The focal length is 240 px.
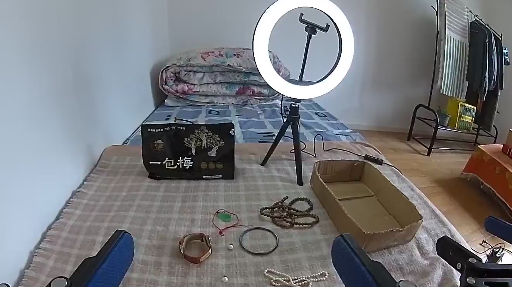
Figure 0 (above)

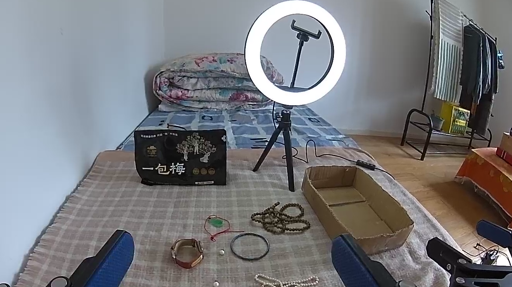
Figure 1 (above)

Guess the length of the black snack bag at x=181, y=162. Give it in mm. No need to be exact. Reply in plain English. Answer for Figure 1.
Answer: I'd put the black snack bag at x=181, y=162 at 238 mm.
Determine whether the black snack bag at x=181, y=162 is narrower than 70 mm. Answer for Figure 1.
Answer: no
